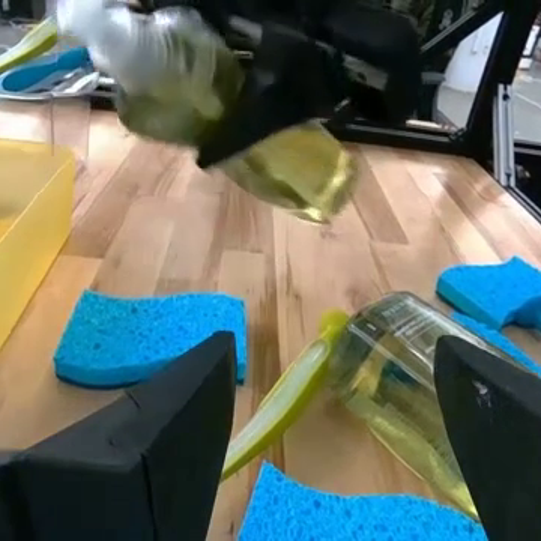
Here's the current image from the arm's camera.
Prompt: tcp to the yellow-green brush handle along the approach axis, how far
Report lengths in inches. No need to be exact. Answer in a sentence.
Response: The approach-axis offset between the TCP and the yellow-green brush handle is 6 inches.

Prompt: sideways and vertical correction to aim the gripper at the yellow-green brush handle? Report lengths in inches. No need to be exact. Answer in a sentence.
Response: In its own frame, the gripper should go toward the yellow-green brush handle by 1 inch left and 4 inches down.

